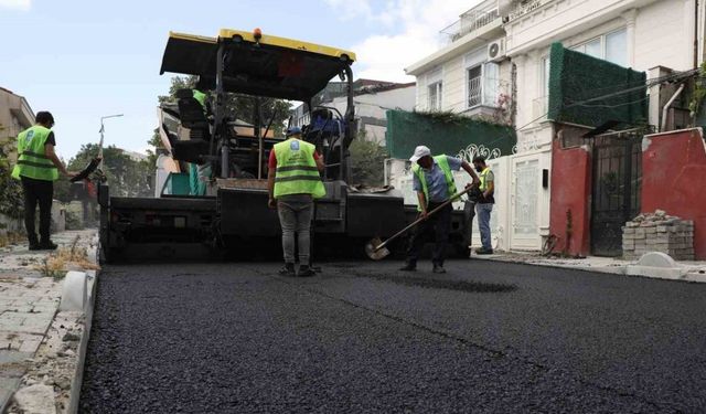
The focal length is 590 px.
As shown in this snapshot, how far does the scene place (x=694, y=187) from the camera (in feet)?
24.9

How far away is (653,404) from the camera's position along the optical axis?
1972 mm

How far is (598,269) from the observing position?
678cm

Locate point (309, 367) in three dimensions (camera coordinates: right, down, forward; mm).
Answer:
(-176, 648, 2383)

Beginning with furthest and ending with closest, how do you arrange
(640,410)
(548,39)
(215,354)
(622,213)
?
(548,39) > (622,213) > (215,354) > (640,410)

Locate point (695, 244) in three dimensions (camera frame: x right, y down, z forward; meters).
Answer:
(4.39, 0.48, 7.55)

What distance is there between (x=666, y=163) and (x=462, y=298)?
5.23m

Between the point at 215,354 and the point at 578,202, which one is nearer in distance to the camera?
the point at 215,354

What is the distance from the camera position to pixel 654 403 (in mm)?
1983

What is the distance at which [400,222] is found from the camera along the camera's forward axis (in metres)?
7.12

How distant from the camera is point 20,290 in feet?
12.0

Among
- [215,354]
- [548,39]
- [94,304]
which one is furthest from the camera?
[548,39]

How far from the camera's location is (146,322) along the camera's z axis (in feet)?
10.4

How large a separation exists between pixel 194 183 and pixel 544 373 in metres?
6.06

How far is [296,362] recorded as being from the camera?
2445 millimetres

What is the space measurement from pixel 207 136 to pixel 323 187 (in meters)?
1.57

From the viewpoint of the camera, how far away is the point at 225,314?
11.3 feet

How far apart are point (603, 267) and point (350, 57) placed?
3817mm

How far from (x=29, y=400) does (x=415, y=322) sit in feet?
6.68

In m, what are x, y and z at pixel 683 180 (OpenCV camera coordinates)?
(4.33, -0.35, 7.72)

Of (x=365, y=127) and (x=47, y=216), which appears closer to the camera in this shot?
(x=47, y=216)

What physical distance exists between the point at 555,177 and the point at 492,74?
6.75 meters

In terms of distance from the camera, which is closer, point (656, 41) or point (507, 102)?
point (656, 41)
